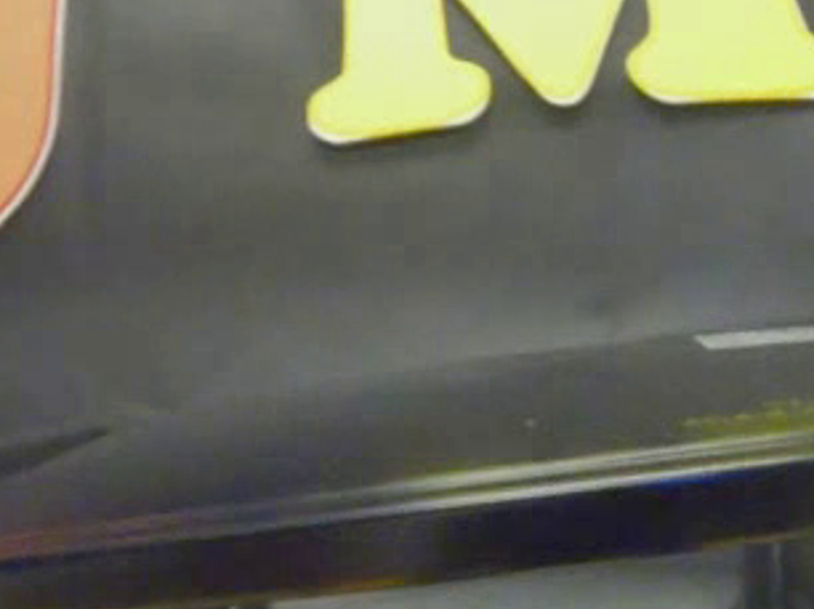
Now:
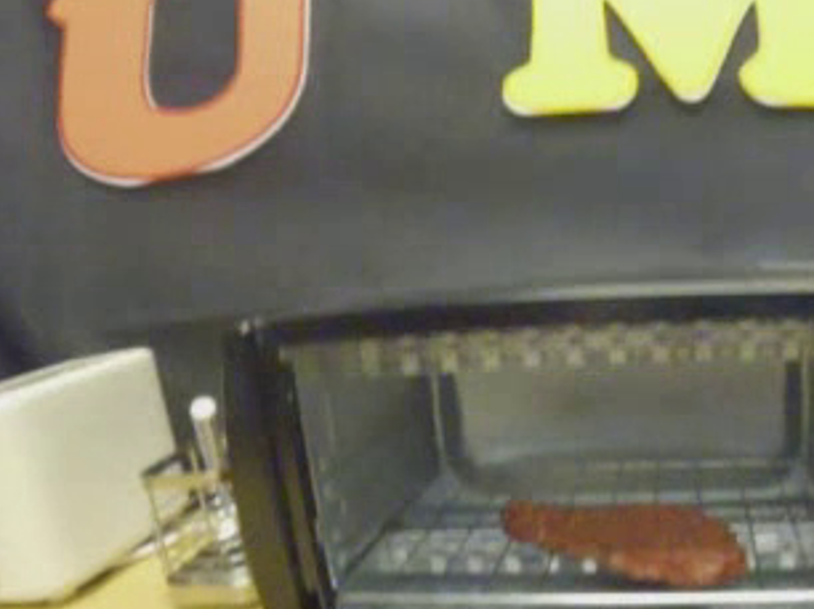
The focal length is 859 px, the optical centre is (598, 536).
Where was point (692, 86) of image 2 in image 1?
[565, 85]
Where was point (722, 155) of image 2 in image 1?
[612, 177]
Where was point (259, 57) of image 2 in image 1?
[2, 104]
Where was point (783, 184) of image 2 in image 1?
[700, 212]
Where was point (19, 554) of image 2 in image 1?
out of view
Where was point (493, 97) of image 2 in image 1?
[298, 123]
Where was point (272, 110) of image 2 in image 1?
[18, 172]
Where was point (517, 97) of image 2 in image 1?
[329, 120]
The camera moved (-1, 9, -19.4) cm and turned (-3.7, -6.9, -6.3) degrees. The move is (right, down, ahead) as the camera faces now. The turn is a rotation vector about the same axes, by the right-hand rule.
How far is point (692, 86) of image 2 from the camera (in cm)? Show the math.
Match in image 1: (565, 85)
Lens distortion: too large to triangulate
Depth by eye ≈ 64.5 cm
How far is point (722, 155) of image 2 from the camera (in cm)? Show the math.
Match in image 1: (612, 177)
Lens distortion: too large to triangulate
Depth by eye ≈ 66.2 cm
